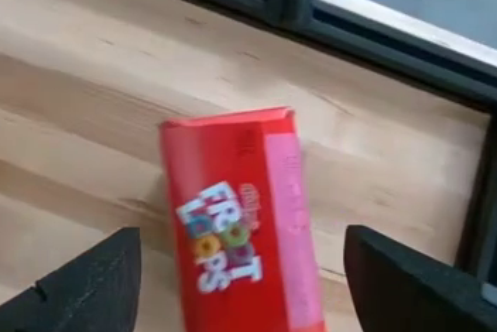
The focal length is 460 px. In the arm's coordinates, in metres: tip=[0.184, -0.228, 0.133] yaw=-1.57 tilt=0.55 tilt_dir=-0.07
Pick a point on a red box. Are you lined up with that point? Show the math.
Red box: at (242, 236)
Going straight down, the gripper lands at: (237, 244)
Error right in the picture ≈ 0.001 m
Error up in the picture ≈ 0.003 m
Picture right, in the arm's axes = (cos(yaw), sin(yaw)) = (cos(-1.57), sin(-1.57)) = (0.001, -1.000)
Picture up, in the arm's axes = (-sin(yaw), cos(yaw)) = (1.000, 0.001)
Move = error right × picture right + error up × picture up = 0.001 × (0.001, -1.000) + 0.003 × (1.000, 0.001) = (0.003, -0.001) m
New position = tip + move = (0.184, -0.228) + (0.003, -0.001) = (0.187, -0.229) m
Distance to move = √(0.003² + (-0.001)²) = 0.003 m
Lined up (within 0.02 m)? 0.003 < 0.02, so yes
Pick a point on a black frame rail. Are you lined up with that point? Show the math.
Black frame rail: at (408, 52)
Going straight down, the gripper lands at: (237, 244)
Error right in the picture ≈ 0.116 m
Error up in the picture ≈ 0.115 m
Picture right, in the arm's axes = (cos(yaw), sin(yaw)) = (cos(-1.57), sin(-1.57)) = (0.001, -1.000)
Picture up, in the arm's axes = (-sin(yaw), cos(yaw)) = (1.000, 0.001)
Move = error right × picture right + error up × picture up = 0.116 × (0.001, -1.000) + 0.115 × (1.000, 0.001) = (0.115, -0.116) m
New position = tip + move = (0.184, -0.228) + (0.115, -0.116) = (0.299, -0.344) m
Distance to move = √(0.115² + (-0.116)²) = 0.163 m
Lined up (within 0.02 m)? 0.163 ≥ 0.02, so no
